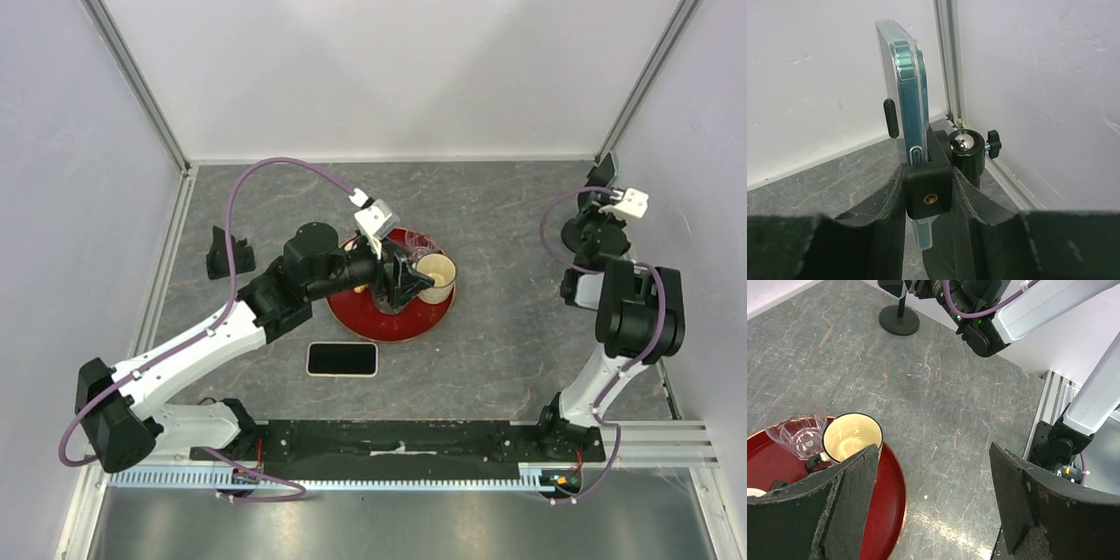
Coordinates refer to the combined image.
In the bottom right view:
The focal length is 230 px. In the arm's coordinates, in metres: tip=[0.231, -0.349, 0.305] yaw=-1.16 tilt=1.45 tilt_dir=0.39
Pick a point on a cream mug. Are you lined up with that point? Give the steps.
Cream mug: pixel (852, 438)
Where the gripper would land if lowered vertically: (902, 519)
Offset right in the image: about -0.095 m
Offset up in the image: about 0.115 m
Image right, in the arm's axes = (cos(yaw), sin(yaw)) = (cos(-1.16), sin(-1.16)) = (0.399, -0.917)
Image up, in the arm's axes = (-sin(yaw), cos(yaw)) = (0.917, 0.399)
Move = offset right * image right + offset up * image up = -0.095 * (0.399, -0.917) + 0.115 * (0.917, 0.399) = (0.068, 0.133) m
New position = tip + move = (0.231, -0.349) + (0.068, 0.133) = (0.299, -0.216) m
Length of the move = sqrt(0.068^2 + 0.133^2) = 0.149 m
Lined up (within 0.02 m)? 0.149 >= 0.02, so no
